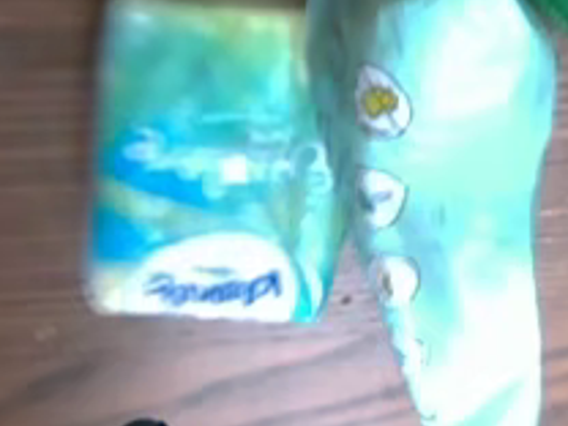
Input: Depth order question: does the point at [135, 402] come after the point at [167, 154] going away from the camera? Yes or no?
Output: yes
Input: Estimate the camera's range to the point at [441, 113]. A rough figure will do.
Output: 14 cm
Input: From the point at [389, 380], how far is the point at [441, 113]? A rough figure will do.
Output: 13 cm
Input: the depth at the point at [383, 140]? A rough figure will do.
Output: 14 cm
